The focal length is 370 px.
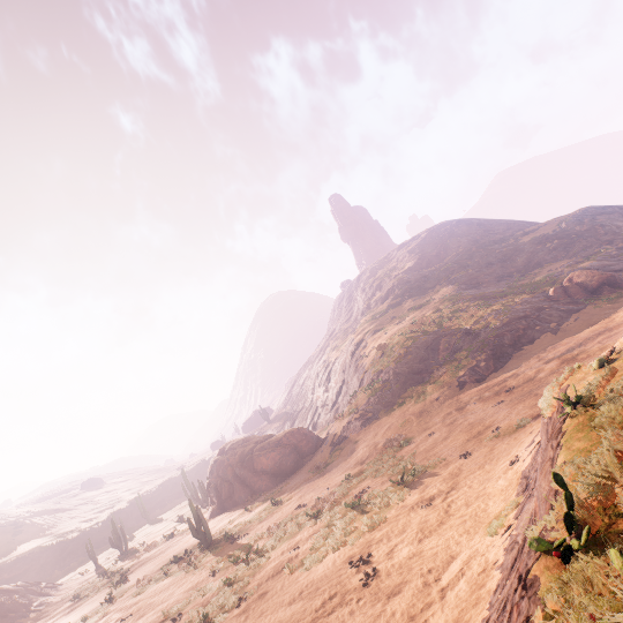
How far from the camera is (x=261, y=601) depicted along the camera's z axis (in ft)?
38.9

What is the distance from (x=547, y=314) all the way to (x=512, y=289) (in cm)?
1139

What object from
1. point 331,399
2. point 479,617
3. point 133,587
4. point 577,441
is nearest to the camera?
point 577,441

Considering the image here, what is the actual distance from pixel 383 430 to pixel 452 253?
154ft

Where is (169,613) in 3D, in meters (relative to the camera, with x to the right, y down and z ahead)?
(-5.82, 12.31, 14.62)

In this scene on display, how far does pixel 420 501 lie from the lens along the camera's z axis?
13.2 metres

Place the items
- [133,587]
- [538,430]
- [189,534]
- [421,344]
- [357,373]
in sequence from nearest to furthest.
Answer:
1. [538,430]
2. [133,587]
3. [189,534]
4. [421,344]
5. [357,373]

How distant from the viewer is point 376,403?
1224 inches

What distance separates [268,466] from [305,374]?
150ft

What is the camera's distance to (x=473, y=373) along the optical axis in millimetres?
28106

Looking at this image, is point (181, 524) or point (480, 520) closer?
point (480, 520)

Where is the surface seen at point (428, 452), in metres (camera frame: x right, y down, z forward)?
(5.63, 6.90, 18.19)

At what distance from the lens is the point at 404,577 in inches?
365

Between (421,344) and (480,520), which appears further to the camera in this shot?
(421,344)

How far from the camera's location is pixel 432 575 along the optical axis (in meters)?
8.79

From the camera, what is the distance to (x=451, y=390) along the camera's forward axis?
27080 millimetres

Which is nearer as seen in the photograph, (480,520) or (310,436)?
(480,520)

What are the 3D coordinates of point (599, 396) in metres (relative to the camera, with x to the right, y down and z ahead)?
(4.90, 1.47, 6.58)

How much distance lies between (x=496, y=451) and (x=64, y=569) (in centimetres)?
6282

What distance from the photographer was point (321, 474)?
2543 centimetres

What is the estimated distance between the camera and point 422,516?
39.3ft

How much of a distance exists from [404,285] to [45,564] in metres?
68.0

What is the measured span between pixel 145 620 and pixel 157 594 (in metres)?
2.91
